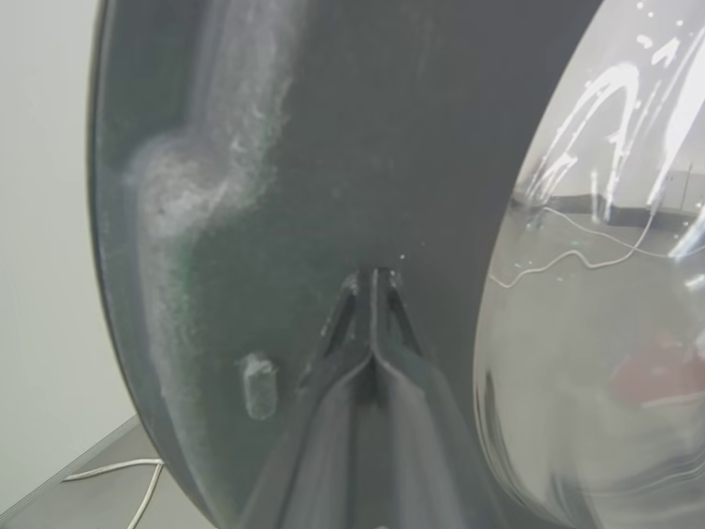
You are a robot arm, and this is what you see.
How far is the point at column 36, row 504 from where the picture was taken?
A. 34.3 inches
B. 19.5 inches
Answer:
A.
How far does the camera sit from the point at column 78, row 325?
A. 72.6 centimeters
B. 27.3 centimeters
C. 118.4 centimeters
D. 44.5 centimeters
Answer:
A.
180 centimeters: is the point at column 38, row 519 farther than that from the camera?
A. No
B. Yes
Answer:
A.
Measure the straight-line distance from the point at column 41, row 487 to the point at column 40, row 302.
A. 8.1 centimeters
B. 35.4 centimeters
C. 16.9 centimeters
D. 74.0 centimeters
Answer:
B.
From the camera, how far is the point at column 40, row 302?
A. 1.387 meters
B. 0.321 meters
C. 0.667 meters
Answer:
C.
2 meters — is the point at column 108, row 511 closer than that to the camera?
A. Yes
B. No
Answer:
A.
